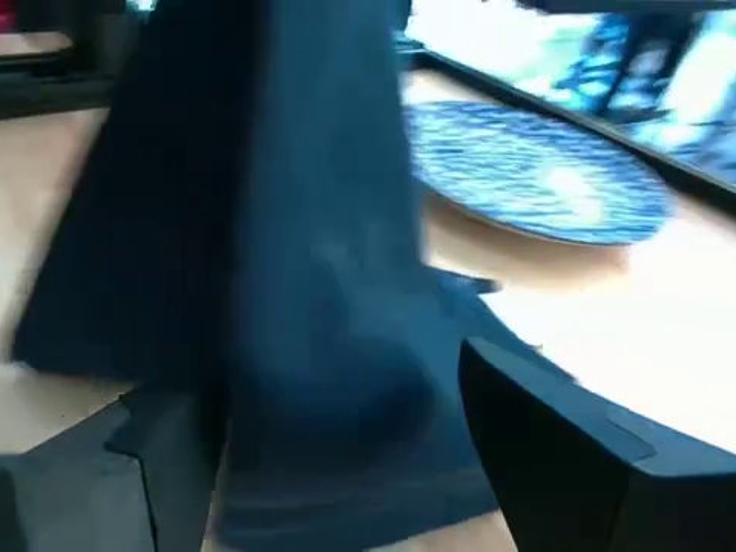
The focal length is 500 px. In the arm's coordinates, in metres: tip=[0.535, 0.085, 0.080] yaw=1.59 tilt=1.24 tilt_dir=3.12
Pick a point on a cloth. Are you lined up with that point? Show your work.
Cloth: pixel (310, 307)
Where the gripper would land if lowered vertically: (357, 363)
Error right in the picture: about -0.013 m
Error up in the picture: about -0.002 m
Picture right, in the arm's axes = (cos(yaw), sin(yaw)) = (cos(1.59), sin(1.59)) = (-0.019, 1.000)
Picture up, in the arm's axes = (-sin(yaw), cos(yaw)) = (-1.000, -0.019)
Move = error right * picture right + error up * picture up = -0.013 * (-0.019, 1.000) + (-0.002) * (-1.000, -0.019) = (0.002, -0.013) m
Goal = tip + move = (0.535, 0.085) + (0.002, -0.013) = (0.537, 0.072) m
Distance to move = sqrt(0.002^2 + (-0.013)^2) = 0.013 m
Lined up (within 0.02 m)? 0.013 < 0.02, so yes
